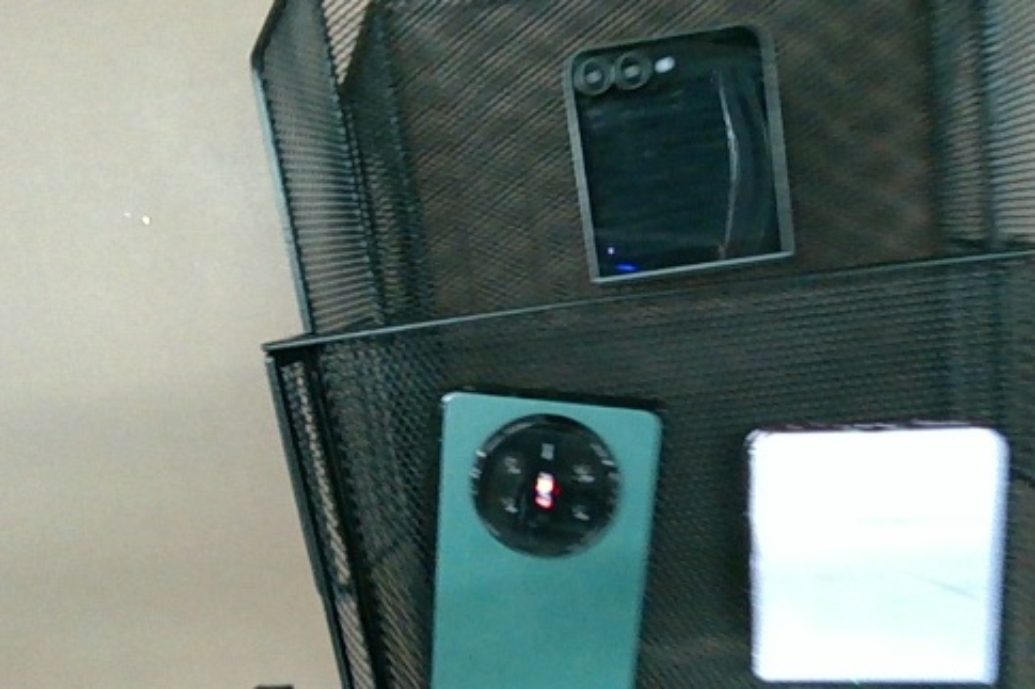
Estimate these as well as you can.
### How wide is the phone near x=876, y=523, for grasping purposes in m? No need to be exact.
around 0.08 m

